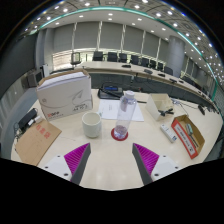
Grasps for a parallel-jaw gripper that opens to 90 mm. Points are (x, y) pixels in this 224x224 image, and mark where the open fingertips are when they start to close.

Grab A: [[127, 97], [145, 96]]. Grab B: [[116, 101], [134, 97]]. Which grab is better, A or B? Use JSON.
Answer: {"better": "B", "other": "finger_hits_object"}

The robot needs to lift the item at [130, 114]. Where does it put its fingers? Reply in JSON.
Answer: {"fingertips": [[116, 98], [138, 99]]}

